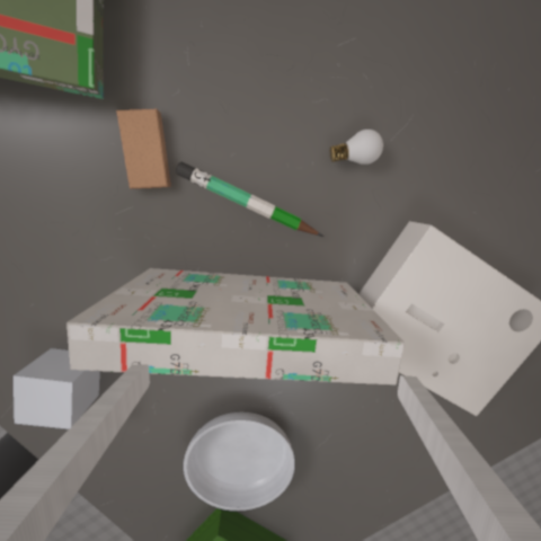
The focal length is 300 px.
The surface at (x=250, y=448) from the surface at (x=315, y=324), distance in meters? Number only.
0.193
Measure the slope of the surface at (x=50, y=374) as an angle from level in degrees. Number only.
88
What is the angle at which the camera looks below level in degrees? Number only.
76
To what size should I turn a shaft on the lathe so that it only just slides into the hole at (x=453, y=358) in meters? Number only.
0.010
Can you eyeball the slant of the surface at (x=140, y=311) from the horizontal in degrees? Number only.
90
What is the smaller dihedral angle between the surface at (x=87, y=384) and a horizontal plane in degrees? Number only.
90
